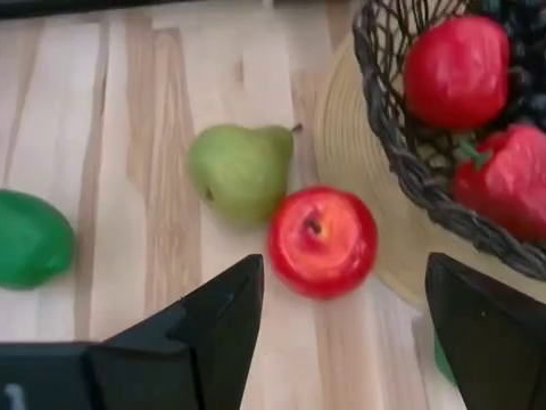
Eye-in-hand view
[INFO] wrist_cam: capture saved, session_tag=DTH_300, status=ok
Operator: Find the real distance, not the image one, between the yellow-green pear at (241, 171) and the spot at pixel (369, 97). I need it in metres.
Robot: 0.096 m.
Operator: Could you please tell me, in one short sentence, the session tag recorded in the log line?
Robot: The session tag is DTH_300.
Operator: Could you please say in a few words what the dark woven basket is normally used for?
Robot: Holding fruit and vegetables
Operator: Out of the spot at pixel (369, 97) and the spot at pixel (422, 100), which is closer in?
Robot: The spot at pixel (369, 97).
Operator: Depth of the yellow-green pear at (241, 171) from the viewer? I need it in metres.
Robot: 0.253 m.
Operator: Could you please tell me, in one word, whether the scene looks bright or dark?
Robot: Bright
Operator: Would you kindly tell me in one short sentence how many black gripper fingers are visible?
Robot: There are two black gripper fingers visible.
